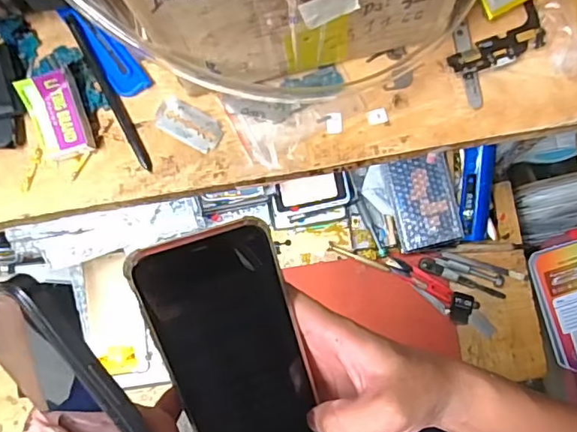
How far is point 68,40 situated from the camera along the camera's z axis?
0.368 m

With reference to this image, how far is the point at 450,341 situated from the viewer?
0.679m

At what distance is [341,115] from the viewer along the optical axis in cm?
34.5

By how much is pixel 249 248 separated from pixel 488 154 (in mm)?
470

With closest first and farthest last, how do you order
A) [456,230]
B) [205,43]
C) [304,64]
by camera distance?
[205,43] < [304,64] < [456,230]

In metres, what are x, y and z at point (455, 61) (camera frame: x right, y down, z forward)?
(0.108, -0.095, 0.336)

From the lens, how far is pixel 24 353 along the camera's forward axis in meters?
0.723

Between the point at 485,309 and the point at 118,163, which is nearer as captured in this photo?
the point at 118,163

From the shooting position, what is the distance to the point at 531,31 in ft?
1.108

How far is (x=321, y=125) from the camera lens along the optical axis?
34.5 centimetres

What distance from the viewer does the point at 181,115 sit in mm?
356

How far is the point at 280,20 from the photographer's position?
289 mm

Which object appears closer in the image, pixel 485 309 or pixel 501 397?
pixel 501 397

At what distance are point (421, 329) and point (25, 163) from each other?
51.7 cm

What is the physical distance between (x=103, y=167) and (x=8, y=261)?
1.563 feet

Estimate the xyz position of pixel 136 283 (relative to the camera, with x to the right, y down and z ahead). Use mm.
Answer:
(-76, 37, 280)

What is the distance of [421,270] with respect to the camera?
0.694 meters

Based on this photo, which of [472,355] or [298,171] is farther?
[472,355]

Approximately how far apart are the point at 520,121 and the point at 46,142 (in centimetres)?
29.3

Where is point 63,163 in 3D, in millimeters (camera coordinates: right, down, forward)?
(-133, -28, 353)

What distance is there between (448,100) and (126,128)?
0.204 meters

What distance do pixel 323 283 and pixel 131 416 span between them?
525 mm

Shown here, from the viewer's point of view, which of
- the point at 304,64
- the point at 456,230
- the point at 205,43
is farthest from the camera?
the point at 456,230
